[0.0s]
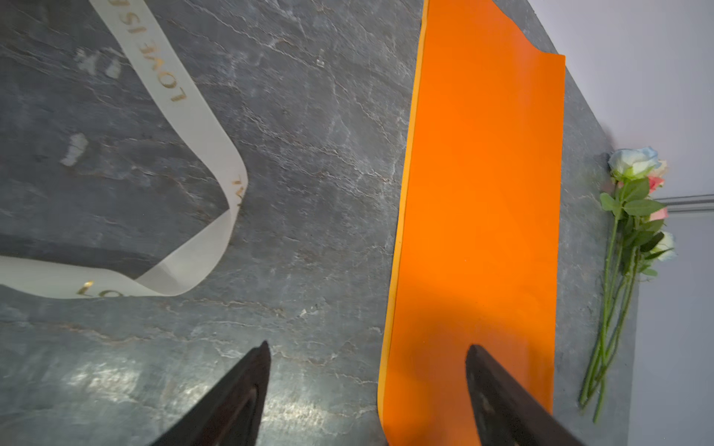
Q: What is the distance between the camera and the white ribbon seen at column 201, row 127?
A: I'd estimate 0.165 meters.
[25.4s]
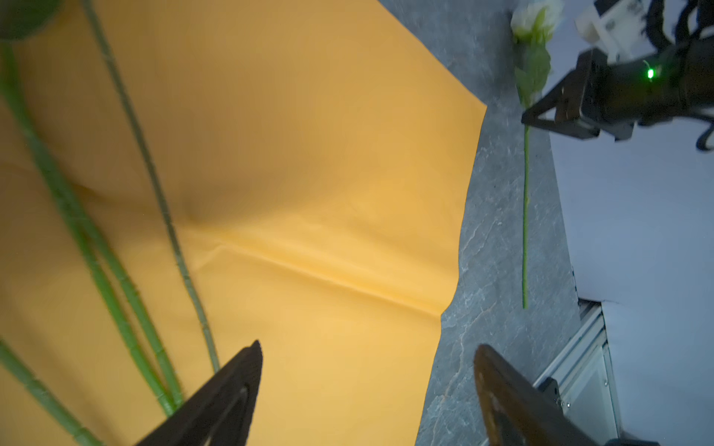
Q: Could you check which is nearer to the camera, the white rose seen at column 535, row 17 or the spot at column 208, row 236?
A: The spot at column 208, row 236 is nearer.
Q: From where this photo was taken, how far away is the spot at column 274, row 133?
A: It's about 0.211 meters away.
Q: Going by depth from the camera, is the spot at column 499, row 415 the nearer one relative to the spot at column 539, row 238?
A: Yes
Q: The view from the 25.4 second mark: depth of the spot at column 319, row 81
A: It's roughly 0.232 meters from the lens.
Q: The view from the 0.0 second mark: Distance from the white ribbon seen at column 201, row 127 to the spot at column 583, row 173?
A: 0.603 meters
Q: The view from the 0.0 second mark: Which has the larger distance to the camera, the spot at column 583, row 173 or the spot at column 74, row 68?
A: It would be the spot at column 583, row 173.
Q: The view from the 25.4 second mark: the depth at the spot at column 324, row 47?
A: It's about 0.236 meters away.
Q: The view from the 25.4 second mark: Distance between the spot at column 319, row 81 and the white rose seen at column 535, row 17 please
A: I get 0.350 meters.
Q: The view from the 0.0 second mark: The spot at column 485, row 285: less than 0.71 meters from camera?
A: Yes
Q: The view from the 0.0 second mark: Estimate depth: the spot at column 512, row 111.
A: Close to 0.352 meters.
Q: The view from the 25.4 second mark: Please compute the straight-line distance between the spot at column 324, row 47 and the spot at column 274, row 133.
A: Approximately 0.094 meters.
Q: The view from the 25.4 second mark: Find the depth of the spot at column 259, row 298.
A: 0.200 meters.
